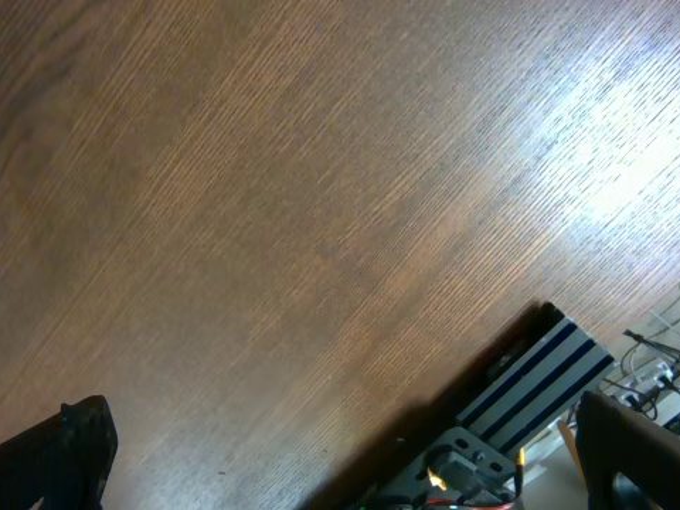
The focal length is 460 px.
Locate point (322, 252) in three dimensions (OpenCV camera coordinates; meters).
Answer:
(-0.011, -0.001, 0.292)

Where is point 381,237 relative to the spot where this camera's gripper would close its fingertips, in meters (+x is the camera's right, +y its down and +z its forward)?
(0.028, -0.046, 0.195)

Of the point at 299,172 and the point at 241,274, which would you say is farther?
the point at 241,274

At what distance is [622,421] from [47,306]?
1.071ft

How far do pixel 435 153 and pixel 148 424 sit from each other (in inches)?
10.91

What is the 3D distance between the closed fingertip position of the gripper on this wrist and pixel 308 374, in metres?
0.235

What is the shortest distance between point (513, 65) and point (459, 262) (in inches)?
4.72

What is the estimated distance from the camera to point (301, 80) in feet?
0.840

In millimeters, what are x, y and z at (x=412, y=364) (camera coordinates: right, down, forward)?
(51, 77, 323)

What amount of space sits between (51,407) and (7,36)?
24.5 cm

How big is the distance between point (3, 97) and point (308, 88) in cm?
17.1

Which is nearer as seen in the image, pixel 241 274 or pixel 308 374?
pixel 241 274

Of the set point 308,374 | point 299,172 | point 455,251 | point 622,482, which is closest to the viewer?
point 622,482

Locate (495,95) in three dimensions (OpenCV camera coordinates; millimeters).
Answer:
(89, -91, 262)

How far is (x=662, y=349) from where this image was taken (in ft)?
3.546

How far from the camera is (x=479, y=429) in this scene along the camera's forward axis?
31.9 cm

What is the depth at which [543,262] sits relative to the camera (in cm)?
29.9

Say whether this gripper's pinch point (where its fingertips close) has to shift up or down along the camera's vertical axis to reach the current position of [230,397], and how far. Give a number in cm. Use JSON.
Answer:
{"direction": "down", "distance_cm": 6.7}

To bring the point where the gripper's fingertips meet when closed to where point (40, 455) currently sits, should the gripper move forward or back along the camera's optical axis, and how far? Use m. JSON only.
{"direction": "back", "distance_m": 0.023}

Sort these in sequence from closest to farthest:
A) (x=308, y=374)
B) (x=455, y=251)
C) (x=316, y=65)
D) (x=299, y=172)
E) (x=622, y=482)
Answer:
(x=622, y=482) → (x=316, y=65) → (x=299, y=172) → (x=455, y=251) → (x=308, y=374)

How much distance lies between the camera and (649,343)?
3.545ft

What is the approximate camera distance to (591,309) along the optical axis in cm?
31.3

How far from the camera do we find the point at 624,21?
25.1 centimetres

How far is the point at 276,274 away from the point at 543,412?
0.663 ft

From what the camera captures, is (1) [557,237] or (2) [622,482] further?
(1) [557,237]

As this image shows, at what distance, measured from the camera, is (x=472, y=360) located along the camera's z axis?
1.062 feet

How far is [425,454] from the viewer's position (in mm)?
325
